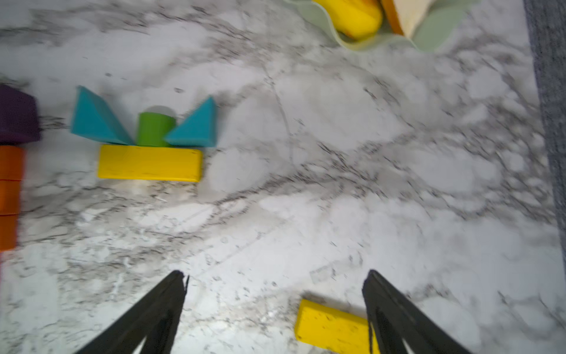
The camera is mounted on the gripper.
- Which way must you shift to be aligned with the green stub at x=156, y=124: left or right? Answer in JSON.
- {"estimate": "left"}
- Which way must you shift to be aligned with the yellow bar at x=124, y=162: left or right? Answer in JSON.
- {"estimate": "left"}
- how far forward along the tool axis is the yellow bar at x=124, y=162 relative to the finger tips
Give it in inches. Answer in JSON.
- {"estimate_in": 4.2}
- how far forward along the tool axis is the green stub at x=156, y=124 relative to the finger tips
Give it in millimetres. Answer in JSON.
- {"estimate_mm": 127}
